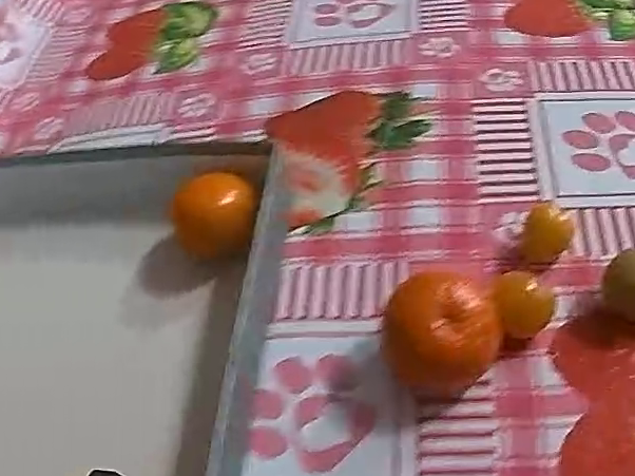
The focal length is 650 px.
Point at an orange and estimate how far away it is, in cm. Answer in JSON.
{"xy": [212, 214], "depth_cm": 23.8}
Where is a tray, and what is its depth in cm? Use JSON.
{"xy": [226, 413], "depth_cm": 18.7}
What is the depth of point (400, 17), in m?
0.348
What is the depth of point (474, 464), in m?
0.206
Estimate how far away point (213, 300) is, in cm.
24.9
